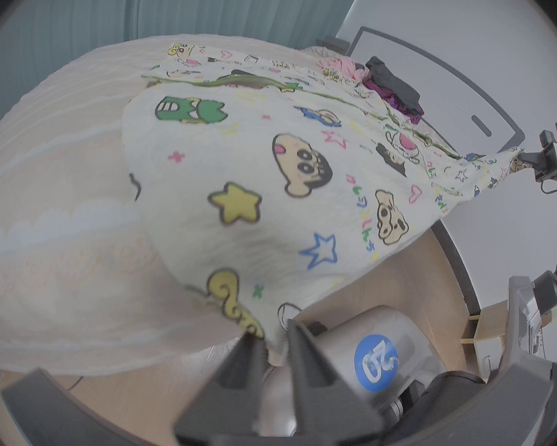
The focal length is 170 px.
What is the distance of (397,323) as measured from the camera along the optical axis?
26.3 centimetres

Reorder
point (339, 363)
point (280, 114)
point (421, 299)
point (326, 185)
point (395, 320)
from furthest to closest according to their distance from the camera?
point (421, 299), point (395, 320), point (339, 363), point (280, 114), point (326, 185)

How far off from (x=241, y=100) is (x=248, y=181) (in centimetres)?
9.1

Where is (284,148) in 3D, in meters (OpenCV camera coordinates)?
(0.004, -0.045, 0.100)

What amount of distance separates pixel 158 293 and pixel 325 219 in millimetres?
92

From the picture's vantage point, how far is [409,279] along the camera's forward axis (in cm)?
65.8

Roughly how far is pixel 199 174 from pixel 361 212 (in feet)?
0.328

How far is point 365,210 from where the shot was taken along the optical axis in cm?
11.2

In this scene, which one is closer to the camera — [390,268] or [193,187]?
[193,187]

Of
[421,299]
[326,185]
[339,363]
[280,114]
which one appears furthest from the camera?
[421,299]

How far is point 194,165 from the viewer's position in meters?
0.075

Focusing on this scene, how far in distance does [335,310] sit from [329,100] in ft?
1.788

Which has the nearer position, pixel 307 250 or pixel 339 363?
pixel 307 250

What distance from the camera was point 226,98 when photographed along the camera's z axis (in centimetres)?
12.0

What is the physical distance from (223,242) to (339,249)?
0.218 feet

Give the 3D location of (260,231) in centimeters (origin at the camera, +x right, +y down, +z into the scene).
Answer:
(-0.8, 0.4, 7.6)

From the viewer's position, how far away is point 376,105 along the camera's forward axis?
1.061 feet

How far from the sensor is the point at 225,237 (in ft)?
0.230

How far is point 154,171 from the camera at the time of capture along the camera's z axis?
67mm

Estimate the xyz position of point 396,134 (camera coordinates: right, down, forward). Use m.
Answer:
(0.196, -0.149, 0.234)

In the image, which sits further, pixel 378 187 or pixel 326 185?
pixel 378 187

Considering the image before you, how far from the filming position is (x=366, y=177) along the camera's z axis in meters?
0.123

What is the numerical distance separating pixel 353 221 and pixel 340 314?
50.8cm
